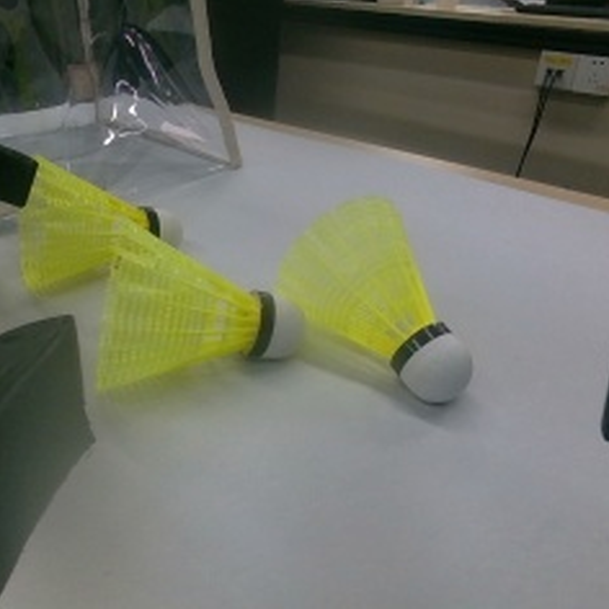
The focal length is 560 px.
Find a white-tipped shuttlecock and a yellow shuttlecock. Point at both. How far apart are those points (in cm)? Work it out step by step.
White-tipped shuttlecock: pixel (187, 318), depth: about 20.1 cm
Yellow shuttlecock: pixel (349, 272), depth: about 22.4 cm
Difference across the image: about 6.3 cm
Depth difference = 22.4 - 20.1 = 2.3 cm
Straight-line distance = sqrt(difference across the image^2 + depth difference^2) = sqrt(6.3^2 + 2.3^2) = 6.7 cm
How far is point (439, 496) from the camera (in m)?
0.174
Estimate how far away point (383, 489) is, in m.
0.175
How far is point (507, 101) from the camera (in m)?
1.489
